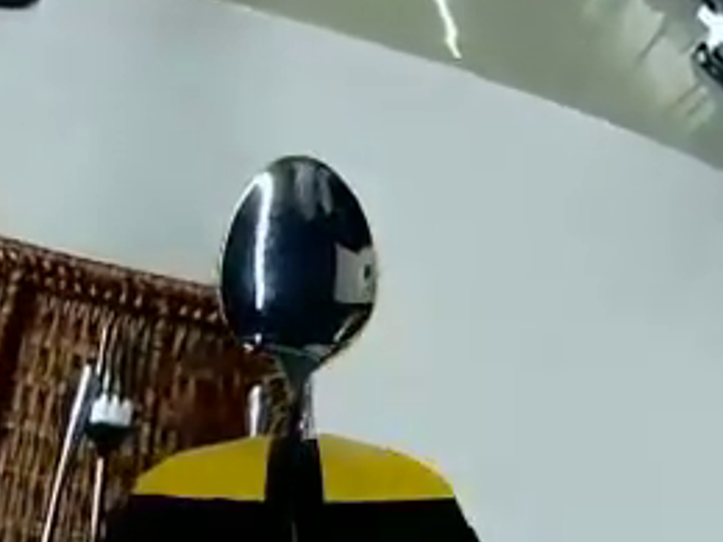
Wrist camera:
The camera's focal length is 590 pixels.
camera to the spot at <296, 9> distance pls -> About 192.2 centimetres.
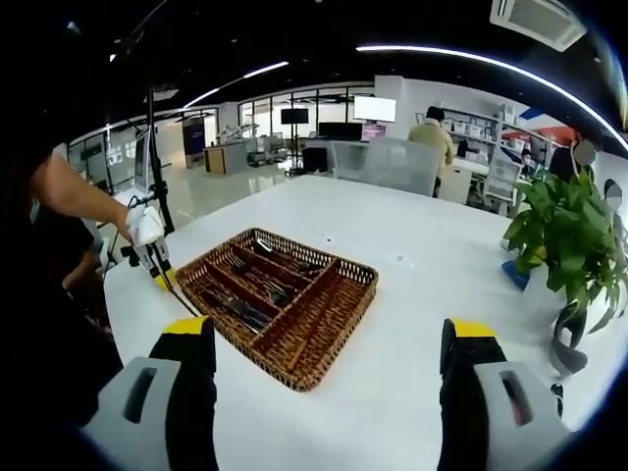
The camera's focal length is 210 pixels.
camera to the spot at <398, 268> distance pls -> About 46.9 centimetres.
